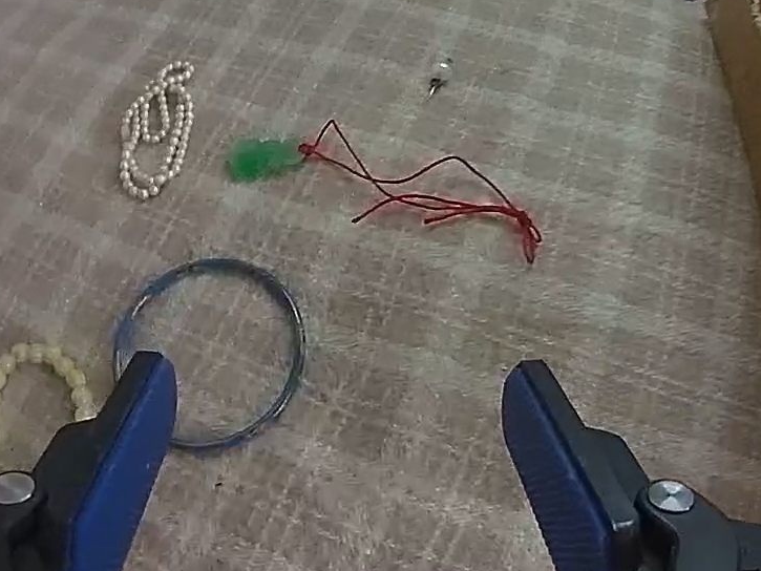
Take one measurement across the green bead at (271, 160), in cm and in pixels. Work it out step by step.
True span ≈ 3.2 cm
Opposite edges: (227, 160), (303, 160)
Span in the image = 303 - 227 = 76 px
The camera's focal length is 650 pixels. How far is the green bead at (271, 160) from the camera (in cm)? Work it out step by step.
Depth = focal length * true span / span in the image = 650 * 3.2 / 76 = 27.4 cm
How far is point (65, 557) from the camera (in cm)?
6.2
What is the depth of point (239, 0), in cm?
31.7
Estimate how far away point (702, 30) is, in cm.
27.2
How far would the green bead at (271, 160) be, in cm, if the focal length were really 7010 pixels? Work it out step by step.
Depth = focal length * true span / span in the image = 7010 * 3.2 / 76 = 295.2 cm
